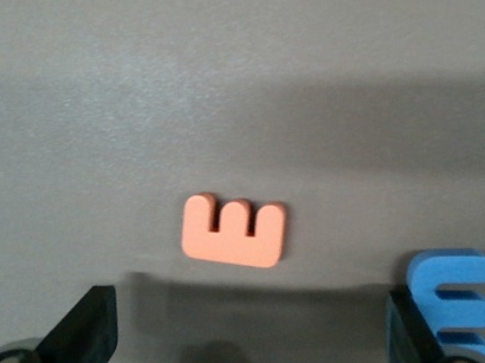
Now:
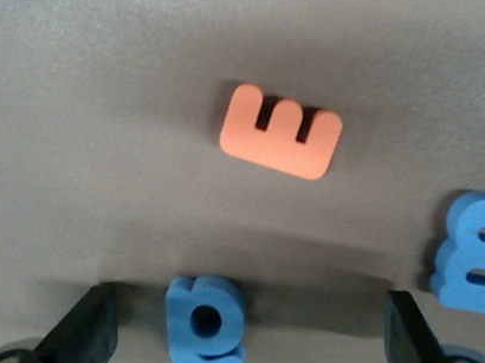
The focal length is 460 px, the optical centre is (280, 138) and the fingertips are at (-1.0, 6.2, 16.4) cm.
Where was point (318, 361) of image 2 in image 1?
out of view
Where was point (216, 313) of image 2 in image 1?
out of view
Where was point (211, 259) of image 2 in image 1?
[202, 355]
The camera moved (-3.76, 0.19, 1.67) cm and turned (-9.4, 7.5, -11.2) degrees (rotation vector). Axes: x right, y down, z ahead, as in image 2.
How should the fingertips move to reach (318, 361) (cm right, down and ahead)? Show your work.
Match in image 1: out of view, so can't triangulate
Estimated depth: about 15.4 cm
Right of the camera = (x - centre x) * depth / focal length = (318 - 280) * 15.4 / 460 = 1.3 cm
Down from the camera = (y - centre y) * depth / focal length = (361 - 138) * 15.4 / 460 = 7.5 cm
From the fingertips = (right, down, depth) - fingertips = (1.3, 7.5, 15.4) - (-1.0, 6.2, 16.4) = (2.3, 1.3, -1.0) cm
Would closing now pinch that exact spot? maybe
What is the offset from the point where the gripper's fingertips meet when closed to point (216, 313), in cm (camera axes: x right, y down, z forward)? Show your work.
Match in image 1: out of view, so can't triangulate
Estimated depth: about 14.7 cm
Right of the camera = (x - centre x) * depth / focal length = (216 - 280) * 14.7 / 460 = -2.0 cm
Down from the camera = (y - centre y) * depth / focal length = (313 - 138) * 14.7 / 460 = 5.6 cm
From the fingertips = (right, down, depth) - fingertips = (-2.0, 5.6, 14.7) - (-1.0, 6.2, 16.4) = (-1.0, -0.6, -1.7) cm
Would closing now pinch that exact spot? yes
